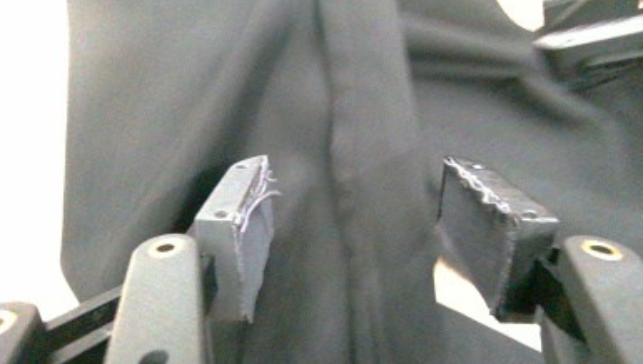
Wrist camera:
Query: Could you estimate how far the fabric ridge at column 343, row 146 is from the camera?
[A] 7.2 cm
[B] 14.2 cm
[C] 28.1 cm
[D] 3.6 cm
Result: B
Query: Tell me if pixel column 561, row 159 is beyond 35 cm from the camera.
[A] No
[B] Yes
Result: A
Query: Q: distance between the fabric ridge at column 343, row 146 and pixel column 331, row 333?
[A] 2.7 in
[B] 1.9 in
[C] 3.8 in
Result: A
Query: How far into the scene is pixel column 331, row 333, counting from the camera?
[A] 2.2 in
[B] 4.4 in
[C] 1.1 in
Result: B
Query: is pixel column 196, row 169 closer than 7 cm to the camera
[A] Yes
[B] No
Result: B
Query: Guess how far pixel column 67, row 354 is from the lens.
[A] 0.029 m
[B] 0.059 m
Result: B
